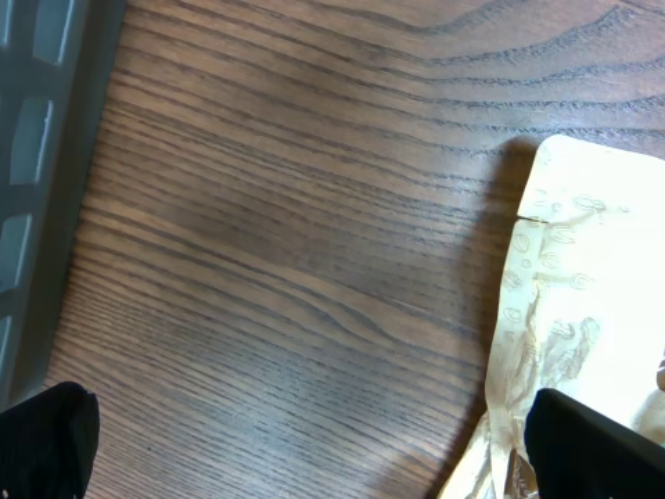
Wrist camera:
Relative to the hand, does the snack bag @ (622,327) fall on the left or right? right
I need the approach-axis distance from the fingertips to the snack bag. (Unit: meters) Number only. 0.029
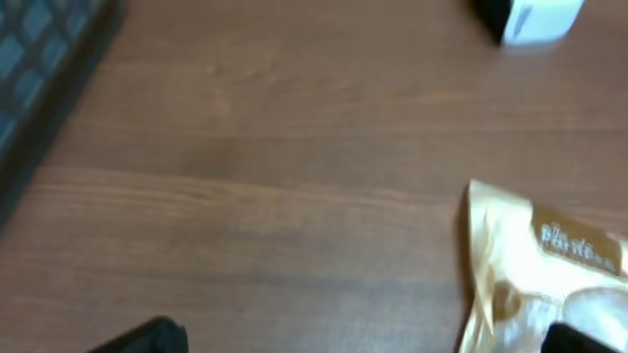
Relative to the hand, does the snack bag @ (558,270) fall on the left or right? right
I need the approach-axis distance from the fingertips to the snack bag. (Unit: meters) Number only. 0.121
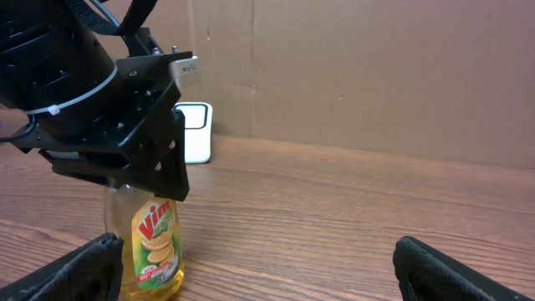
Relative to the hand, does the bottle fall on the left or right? left
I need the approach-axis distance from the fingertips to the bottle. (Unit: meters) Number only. 0.094
